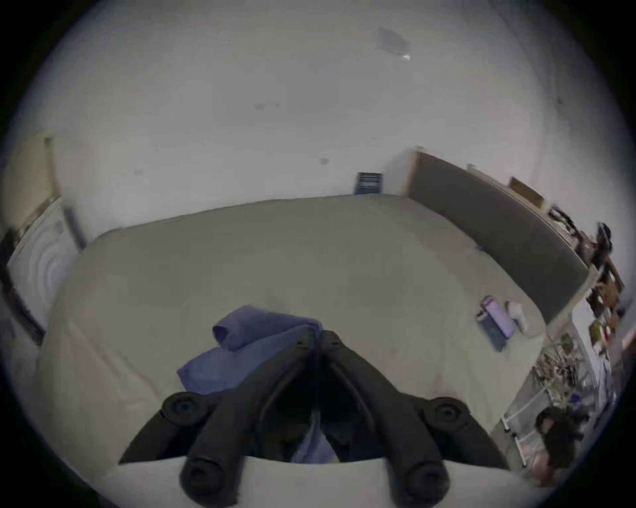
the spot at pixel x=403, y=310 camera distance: 45 cm
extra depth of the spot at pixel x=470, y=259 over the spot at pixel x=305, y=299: 15 cm
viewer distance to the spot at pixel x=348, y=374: 7 cm
